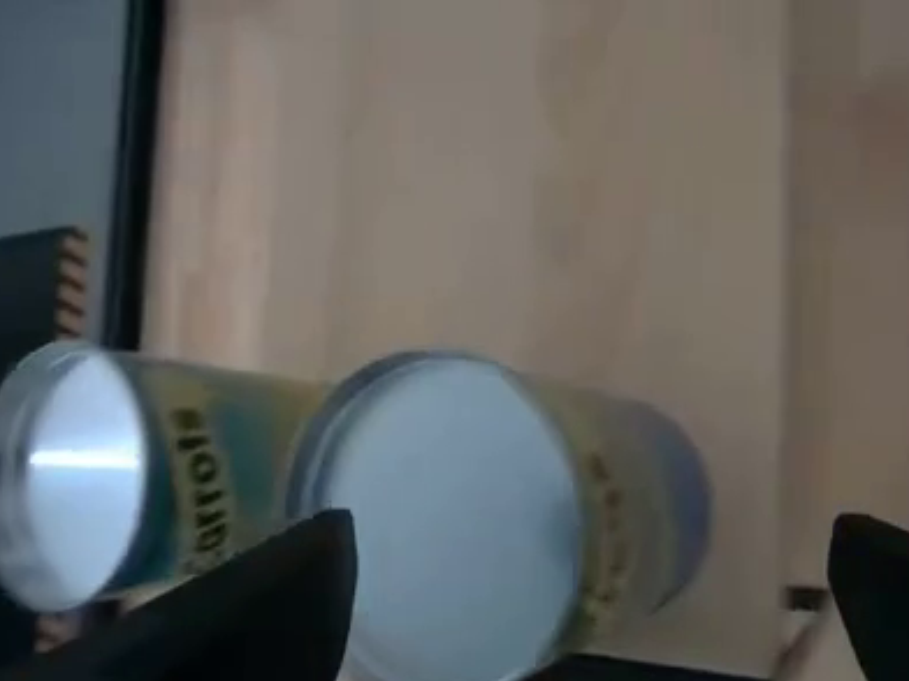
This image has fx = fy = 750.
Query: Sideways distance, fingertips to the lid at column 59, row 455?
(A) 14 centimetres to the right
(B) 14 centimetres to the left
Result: B
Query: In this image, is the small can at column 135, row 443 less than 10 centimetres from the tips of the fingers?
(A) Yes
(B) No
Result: B
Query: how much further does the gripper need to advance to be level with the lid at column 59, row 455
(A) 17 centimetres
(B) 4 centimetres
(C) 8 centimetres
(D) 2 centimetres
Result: C
